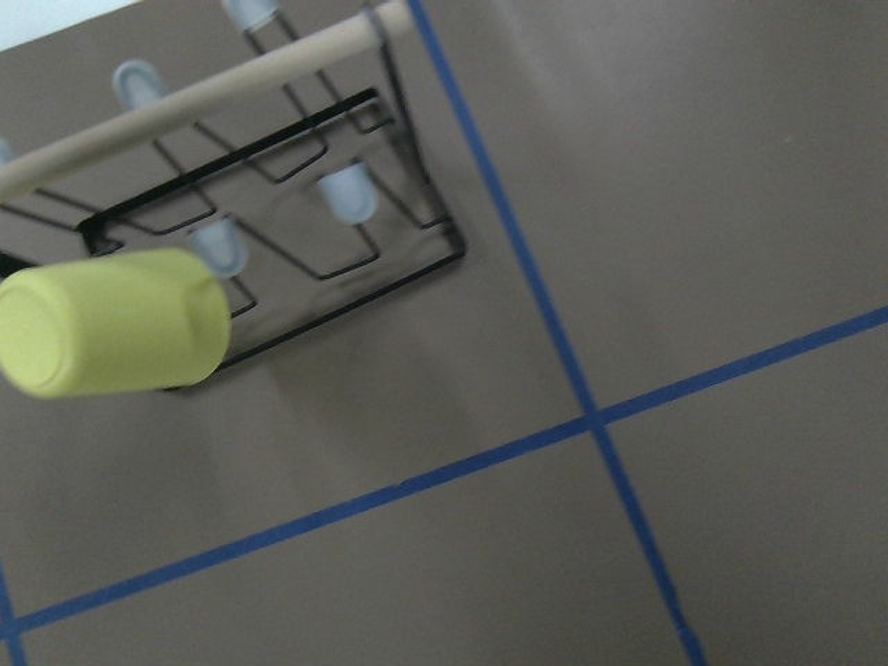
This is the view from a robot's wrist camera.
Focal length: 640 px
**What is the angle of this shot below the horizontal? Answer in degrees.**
84°

